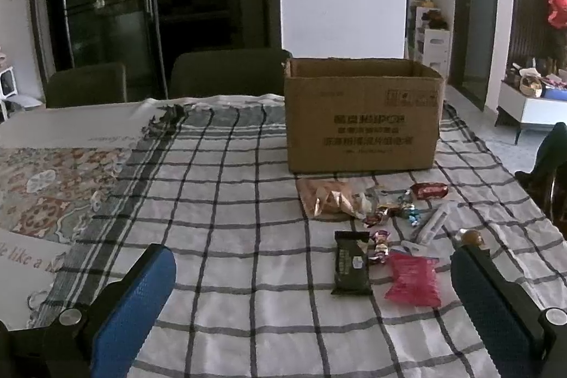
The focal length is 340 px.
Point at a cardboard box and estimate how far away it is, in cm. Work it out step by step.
Pixel: (354, 114)
Edges: (286, 115), (440, 115)
Size in pixels = 440 - 286 = 154 px
True size ≈ 22.6 cm
Depth = focal length × true size / size in pixels = 340 × 22.6 / 154 = 49.9 cm
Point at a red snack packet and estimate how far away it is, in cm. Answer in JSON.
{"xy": [415, 281], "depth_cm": 30.0}
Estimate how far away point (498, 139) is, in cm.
226.6
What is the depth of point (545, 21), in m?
2.08
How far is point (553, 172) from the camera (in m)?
0.51
